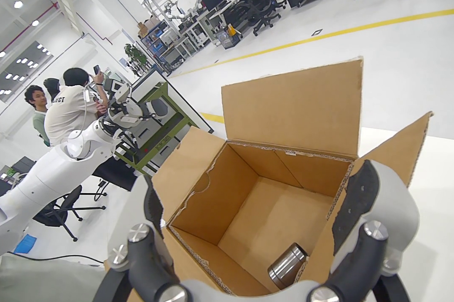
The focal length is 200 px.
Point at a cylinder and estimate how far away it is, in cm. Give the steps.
Location: (288, 270)
Endpoints: (273, 282), (305, 251)
Size in pixels = √((305 − 273)² + (282 − 251)²) = 45 px
Physical size ≈ 7.5 cm
Distance from the camera = focal length × physical size / size in pixels = 200 × 7.5 / 45 = 33.3 cm
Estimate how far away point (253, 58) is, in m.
3.253
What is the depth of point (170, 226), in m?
0.412
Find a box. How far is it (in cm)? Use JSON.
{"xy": [265, 186], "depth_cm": 53.7}
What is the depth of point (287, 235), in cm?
42.4
